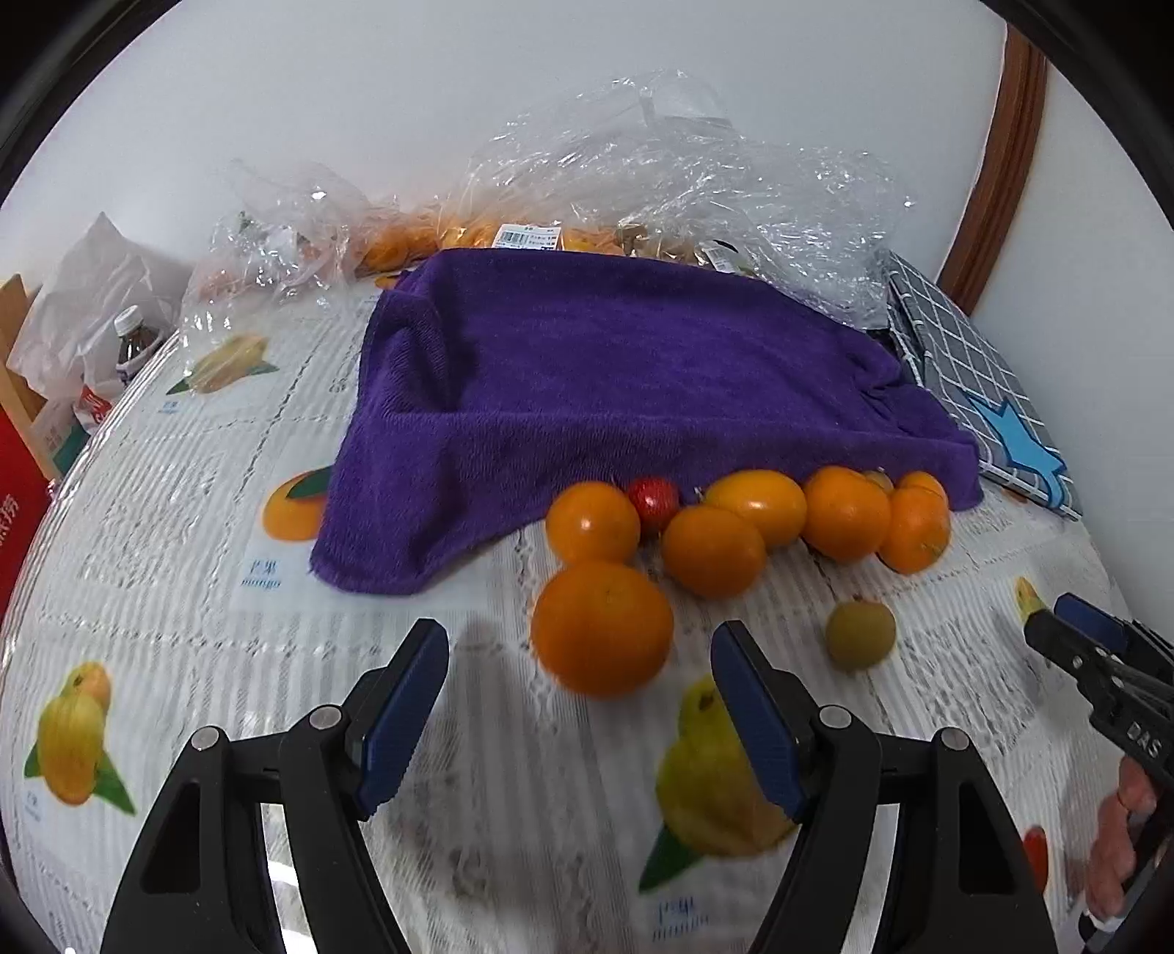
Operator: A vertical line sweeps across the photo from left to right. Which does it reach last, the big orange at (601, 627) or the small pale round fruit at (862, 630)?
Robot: the small pale round fruit
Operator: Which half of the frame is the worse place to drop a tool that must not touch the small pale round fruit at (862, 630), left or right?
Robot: right
